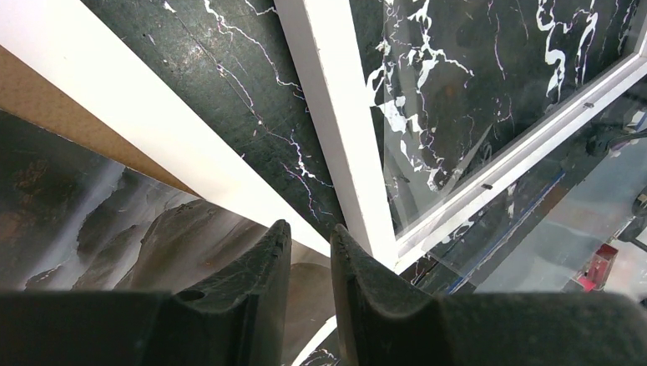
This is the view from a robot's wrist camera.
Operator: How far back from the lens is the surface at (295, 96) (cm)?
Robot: about 17.1 cm
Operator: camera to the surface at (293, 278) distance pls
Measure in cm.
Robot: about 22.4 cm
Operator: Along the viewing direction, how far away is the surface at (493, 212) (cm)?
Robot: about 36.5 cm
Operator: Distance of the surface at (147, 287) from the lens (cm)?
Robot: about 16.8 cm
